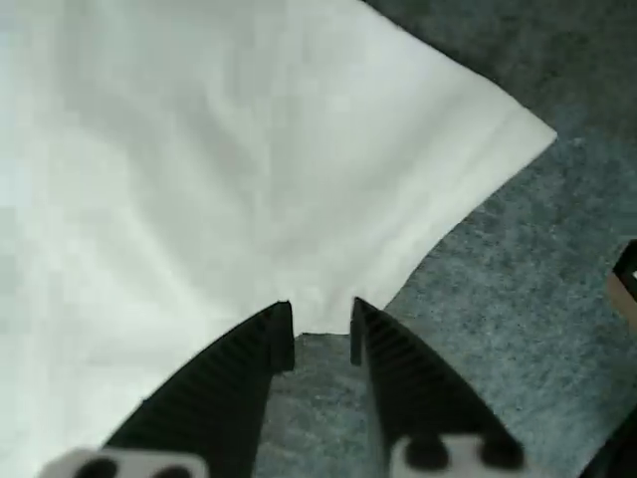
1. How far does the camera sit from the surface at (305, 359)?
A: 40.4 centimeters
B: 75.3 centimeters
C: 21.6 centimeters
C
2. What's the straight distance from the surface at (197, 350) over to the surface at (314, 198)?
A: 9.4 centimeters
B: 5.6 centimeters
A
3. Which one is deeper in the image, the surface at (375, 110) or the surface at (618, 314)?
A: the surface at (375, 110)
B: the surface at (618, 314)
B
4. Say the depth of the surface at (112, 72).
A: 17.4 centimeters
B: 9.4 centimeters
A
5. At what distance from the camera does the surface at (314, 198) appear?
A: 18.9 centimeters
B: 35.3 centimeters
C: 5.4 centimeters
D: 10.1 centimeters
A
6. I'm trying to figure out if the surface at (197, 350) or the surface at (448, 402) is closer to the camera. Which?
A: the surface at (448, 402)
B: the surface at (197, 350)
A
